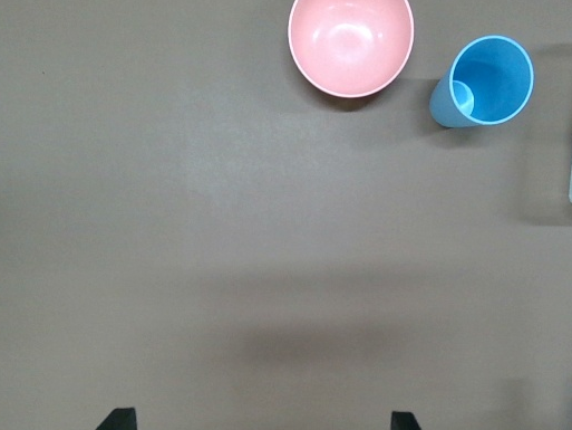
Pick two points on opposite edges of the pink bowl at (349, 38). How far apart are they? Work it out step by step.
Actual size ≈ 13.2 cm
Edge pixels: (290, 45), (411, 45)
Apparent size = 411 − 290 = 121 px
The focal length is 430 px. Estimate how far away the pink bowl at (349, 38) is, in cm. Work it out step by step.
Depth = focal length × actual size ÷ apparent size = 430 × 13.2 ÷ 121 = 46.9 cm
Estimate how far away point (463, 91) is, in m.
0.512
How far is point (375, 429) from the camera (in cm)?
58.4
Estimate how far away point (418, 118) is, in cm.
52.5
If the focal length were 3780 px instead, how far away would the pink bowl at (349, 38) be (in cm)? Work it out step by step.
Depth = focal length × actual size ÷ apparent size = 3780 × 13.2 ÷ 121 = 412.4 cm
